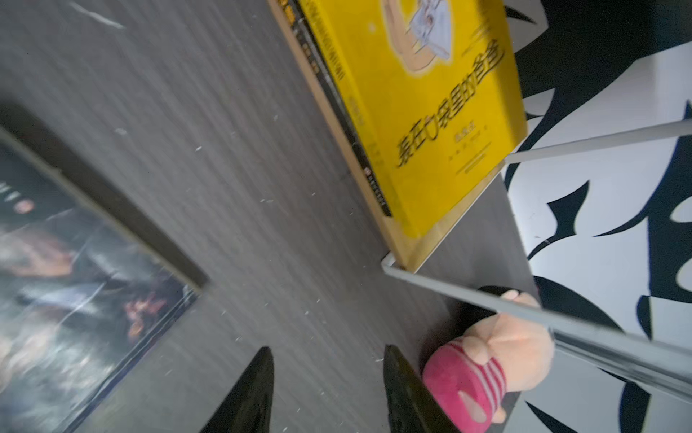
**Question:** Pulling the pink plush doll at 498,359 toward the side edge of the photo it's closest to: left or right?
A: right
B: left
**Answer:** A

**Question:** Consider two claims. First: the pink plush doll at 498,359 is farther from the lens than the yellow book at 421,78. Second: the yellow book at 421,78 is farther from the lens than the pink plush doll at 498,359. Which one is wrong, the second claim or the first claim?
A: the second claim
B: the first claim
**Answer:** A

**Question:** If the gripper traveled in a straight line from the camera to each object, which trip would be shorter, the pink plush doll at 498,359 or the yellow book at 421,78?
A: the pink plush doll
B: the yellow book
**Answer:** B

